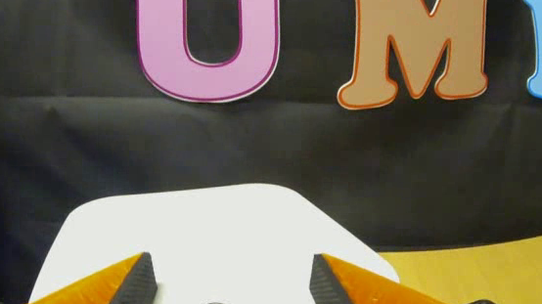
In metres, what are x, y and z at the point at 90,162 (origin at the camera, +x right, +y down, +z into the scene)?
(-0.382, 0.037, 0.581)

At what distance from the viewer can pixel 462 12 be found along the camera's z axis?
42.5cm

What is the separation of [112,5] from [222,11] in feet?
0.772

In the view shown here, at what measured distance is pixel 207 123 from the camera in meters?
0.551

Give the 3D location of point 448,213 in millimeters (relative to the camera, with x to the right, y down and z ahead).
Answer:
(381, 160, 575)

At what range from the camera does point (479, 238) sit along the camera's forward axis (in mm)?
582

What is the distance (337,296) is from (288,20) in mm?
473

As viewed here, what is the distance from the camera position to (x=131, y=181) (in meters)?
0.600

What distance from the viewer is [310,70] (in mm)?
496

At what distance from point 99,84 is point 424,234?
76.7cm

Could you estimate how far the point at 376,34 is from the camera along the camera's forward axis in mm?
449

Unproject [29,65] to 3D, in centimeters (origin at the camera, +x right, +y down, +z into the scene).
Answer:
(-52.6, -20.1, 50.0)

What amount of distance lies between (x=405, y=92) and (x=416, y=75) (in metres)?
0.039

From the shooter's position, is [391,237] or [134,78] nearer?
[134,78]

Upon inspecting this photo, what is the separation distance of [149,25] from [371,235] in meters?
0.647

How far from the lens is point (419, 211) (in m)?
0.580

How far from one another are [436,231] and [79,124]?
0.803 meters

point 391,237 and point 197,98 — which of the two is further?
point 391,237

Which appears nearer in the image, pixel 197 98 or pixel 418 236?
pixel 197 98

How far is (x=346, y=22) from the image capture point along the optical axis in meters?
0.454

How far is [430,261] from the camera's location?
52.4cm
